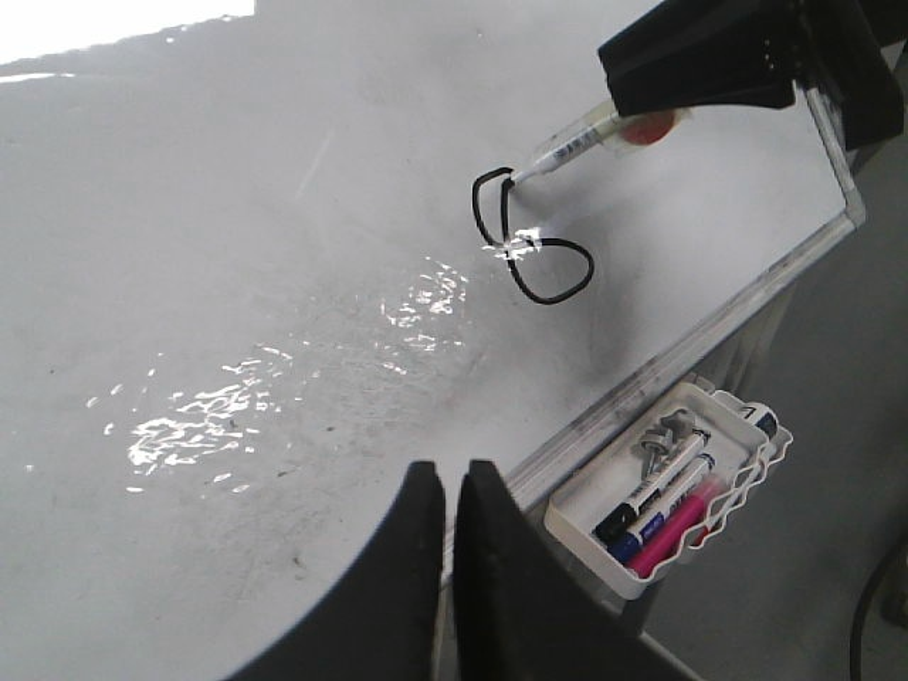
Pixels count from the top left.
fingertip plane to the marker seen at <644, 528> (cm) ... 32.2
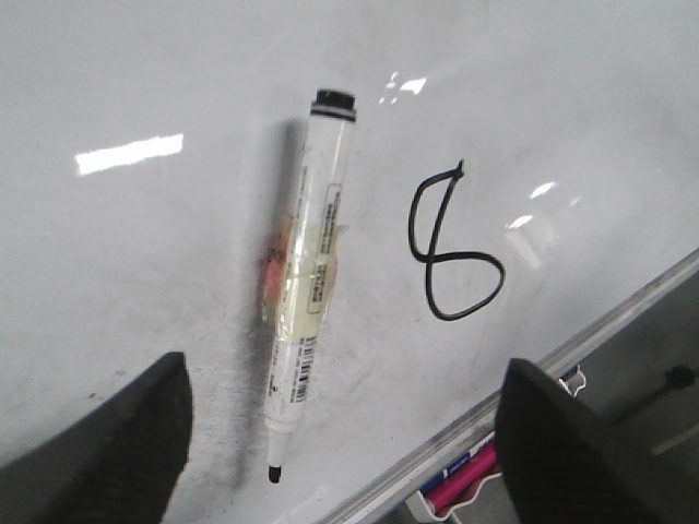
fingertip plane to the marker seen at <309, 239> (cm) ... 7.2
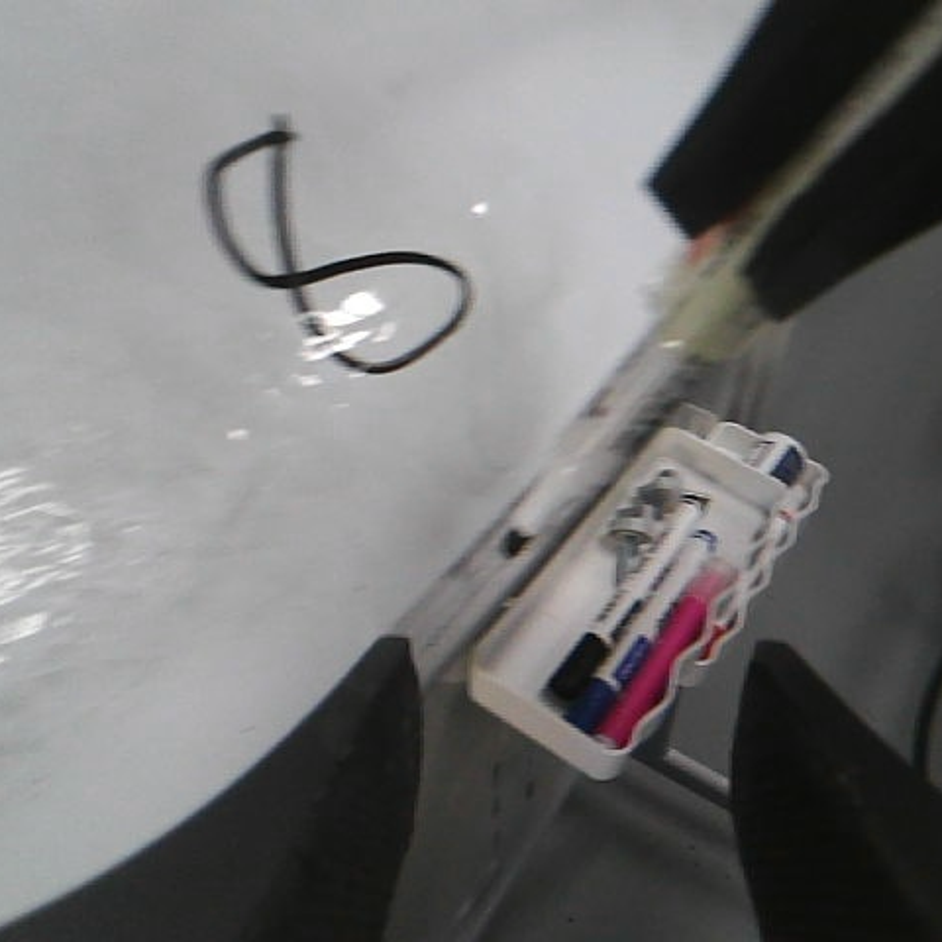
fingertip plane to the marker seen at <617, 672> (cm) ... 29.2
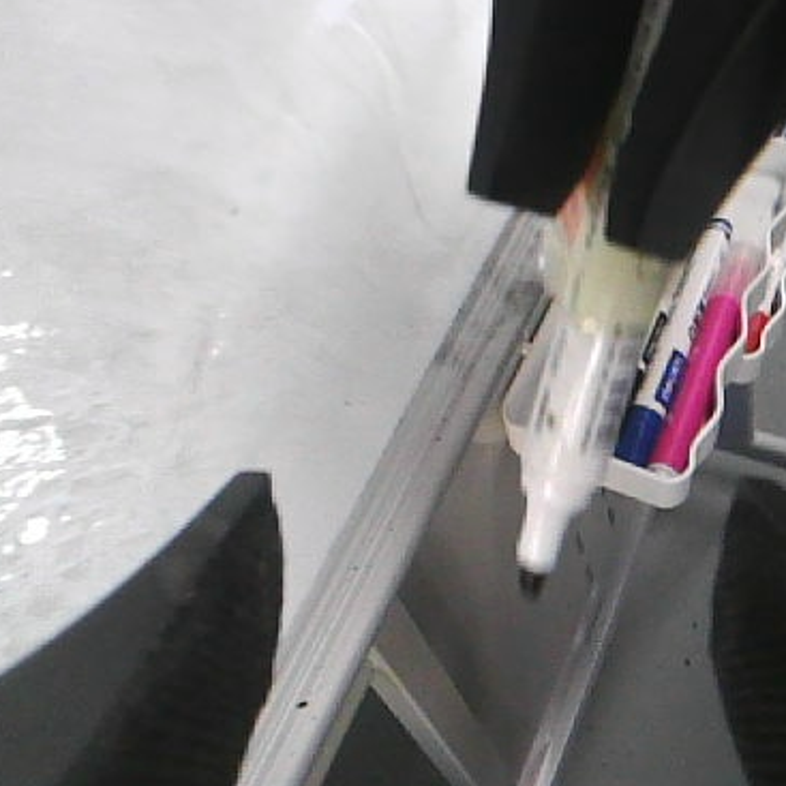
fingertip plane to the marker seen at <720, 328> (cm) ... 34.0
